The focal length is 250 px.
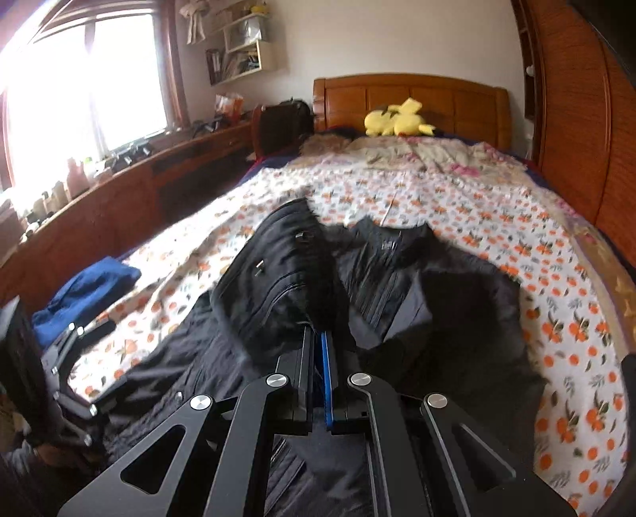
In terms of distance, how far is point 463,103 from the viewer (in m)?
1.174

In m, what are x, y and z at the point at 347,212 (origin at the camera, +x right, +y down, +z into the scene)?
(0.078, -0.158, 0.651)

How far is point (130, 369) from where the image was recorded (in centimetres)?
26.4

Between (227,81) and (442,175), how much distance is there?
1975 millimetres

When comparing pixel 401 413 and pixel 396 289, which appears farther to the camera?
pixel 396 289

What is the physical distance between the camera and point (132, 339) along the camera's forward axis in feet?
1.120

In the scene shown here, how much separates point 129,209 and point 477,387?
145.5 centimetres

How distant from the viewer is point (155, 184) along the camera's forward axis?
107.7 centimetres

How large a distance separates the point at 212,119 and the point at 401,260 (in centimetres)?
206.9

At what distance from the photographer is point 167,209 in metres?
1.195

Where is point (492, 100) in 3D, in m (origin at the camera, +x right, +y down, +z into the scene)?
(1.212, -1.188, 1.062)

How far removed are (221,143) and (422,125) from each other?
1.351 metres

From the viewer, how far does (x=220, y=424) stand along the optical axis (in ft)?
0.200

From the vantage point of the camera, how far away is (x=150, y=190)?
41.55 inches

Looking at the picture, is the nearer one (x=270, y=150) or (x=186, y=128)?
(x=270, y=150)

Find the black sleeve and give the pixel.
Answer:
(278, 275)

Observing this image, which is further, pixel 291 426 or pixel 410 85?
pixel 410 85

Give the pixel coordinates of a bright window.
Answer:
(80,88)

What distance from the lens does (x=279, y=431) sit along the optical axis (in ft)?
0.211
